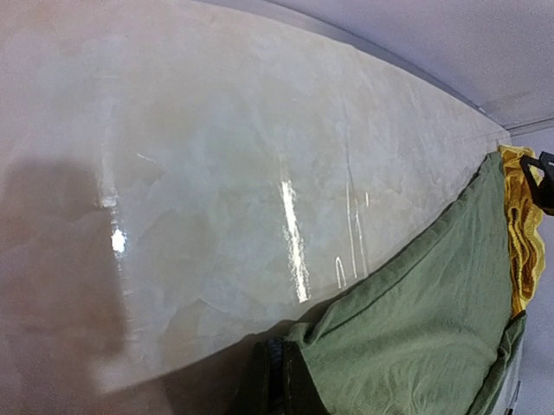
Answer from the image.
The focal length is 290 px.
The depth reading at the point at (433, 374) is seventeen centimetres.
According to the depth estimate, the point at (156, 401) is seven centimetres from the camera.
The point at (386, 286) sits fourteen centimetres from the camera.
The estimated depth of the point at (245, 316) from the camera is ten centimetres.
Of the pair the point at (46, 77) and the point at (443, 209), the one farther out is the point at (443, 209).
